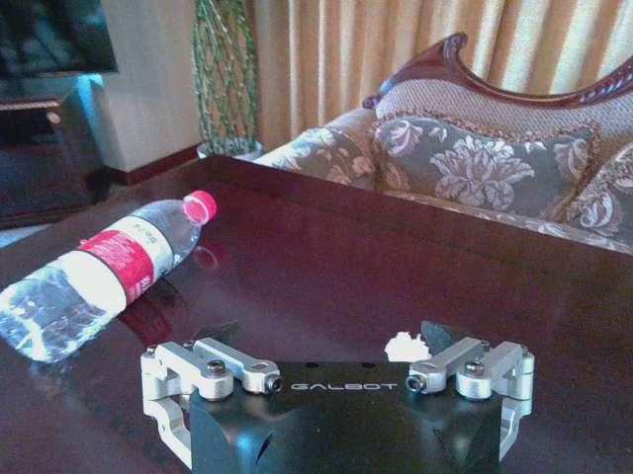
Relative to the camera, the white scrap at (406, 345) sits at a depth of 27.9 cm.
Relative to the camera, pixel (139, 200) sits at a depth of 50.6 cm.
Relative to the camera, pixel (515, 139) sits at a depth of 124.5 cm.
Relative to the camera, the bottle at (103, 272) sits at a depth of 28.6 cm.
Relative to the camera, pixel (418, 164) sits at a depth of 133.8 cm.
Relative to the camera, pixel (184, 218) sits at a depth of 36.7 cm.
